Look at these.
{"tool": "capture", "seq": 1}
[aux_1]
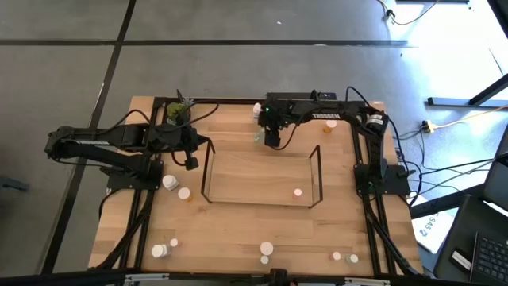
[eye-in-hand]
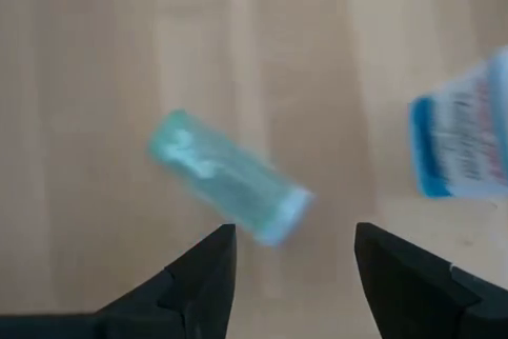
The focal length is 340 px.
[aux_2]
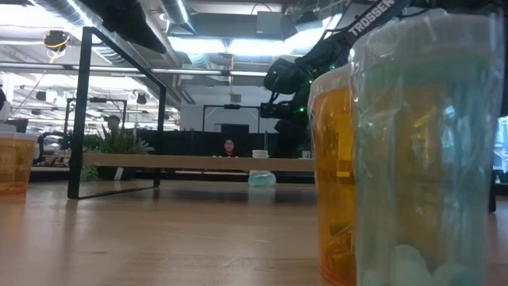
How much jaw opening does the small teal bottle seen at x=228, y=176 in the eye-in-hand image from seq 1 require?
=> 0.027 m.
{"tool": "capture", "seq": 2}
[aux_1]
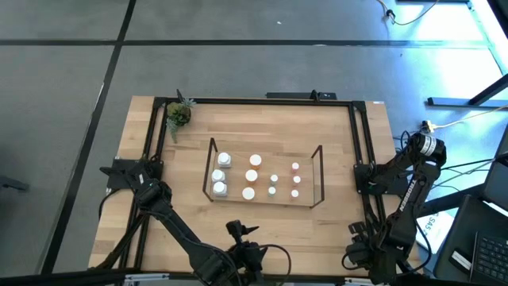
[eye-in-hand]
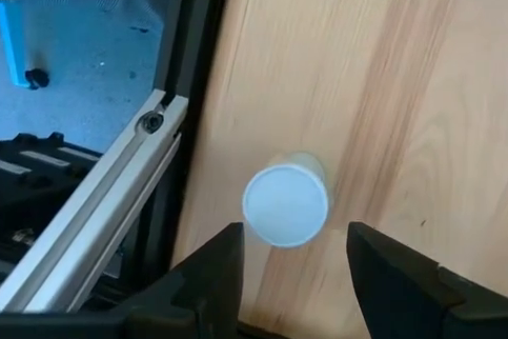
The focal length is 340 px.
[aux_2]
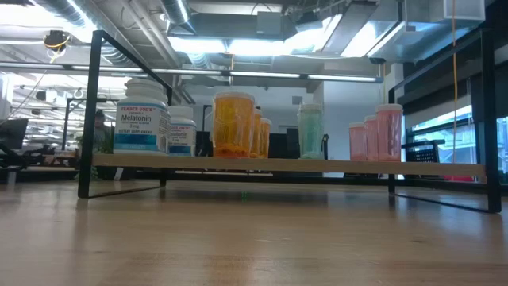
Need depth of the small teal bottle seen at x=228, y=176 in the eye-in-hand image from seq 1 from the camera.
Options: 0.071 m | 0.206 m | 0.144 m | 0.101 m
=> 0.144 m
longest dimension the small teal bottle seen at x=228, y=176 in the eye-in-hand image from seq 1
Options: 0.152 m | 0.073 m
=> 0.073 m
